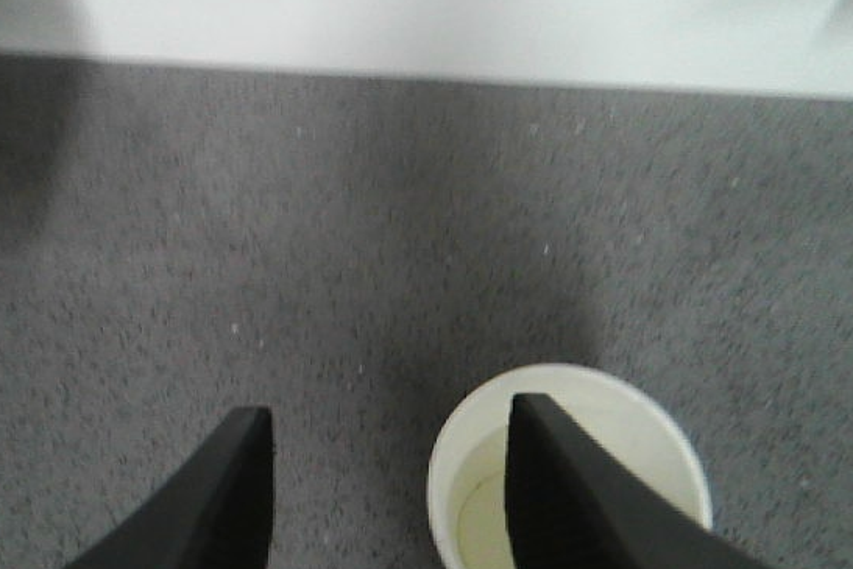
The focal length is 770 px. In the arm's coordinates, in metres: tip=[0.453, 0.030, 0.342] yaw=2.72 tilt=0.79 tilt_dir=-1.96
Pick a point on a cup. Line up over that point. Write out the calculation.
Cup: at (633, 429)
Going straight down, the gripper lands at: (393, 548)
Gap right in the picture ≈ 0.085 m
Gap up in the picture ≈ 0.033 m
Picture right, in the arm's axes = (cos(yaw), sin(yaw)) = (cos(2.72), sin(2.72)) = (-0.912, 0.409)
Picture up, in the arm's axes = (-sin(yaw), cos(yaw)) = (-0.409, -0.912)
Move = gap right * picture right + gap up * picture up = 0.085 * (-0.912, 0.409) + 0.033 * (-0.409, -0.912) = (-0.091, 0.005) m
Target = tip + move = (0.453, 0.030) + (-0.091, 0.005) = (0.362, 0.035) m
Distance to move = sqrt((-0.091)^2 + 0.005^2) = 0.091 m
Lined up before moving (within 0.02 m)? 0.091 >= 0.02, so no
